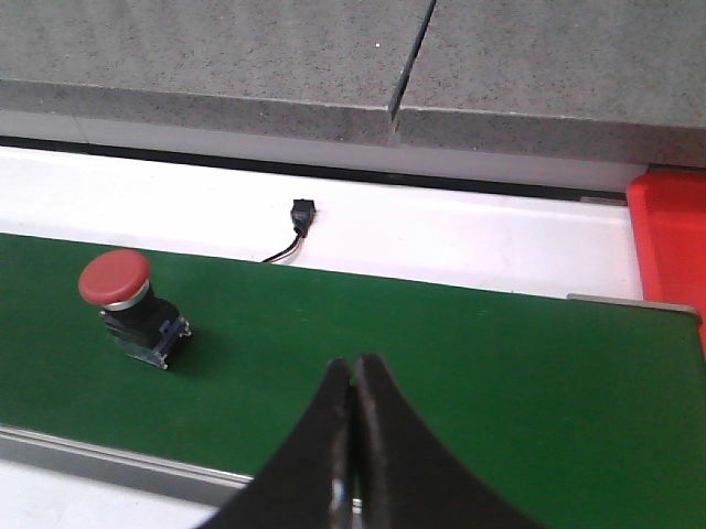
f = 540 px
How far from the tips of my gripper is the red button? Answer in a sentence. The red button is located 22.4 cm from the end effector's fingertips.
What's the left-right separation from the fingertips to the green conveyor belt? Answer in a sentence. Measured left/right from the fingertips, the green conveyor belt sits 11.8 cm right.
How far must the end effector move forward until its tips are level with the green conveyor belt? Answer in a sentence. Along the tool axis, the green conveyor belt sits beyond the tool tip by 15.9 cm.
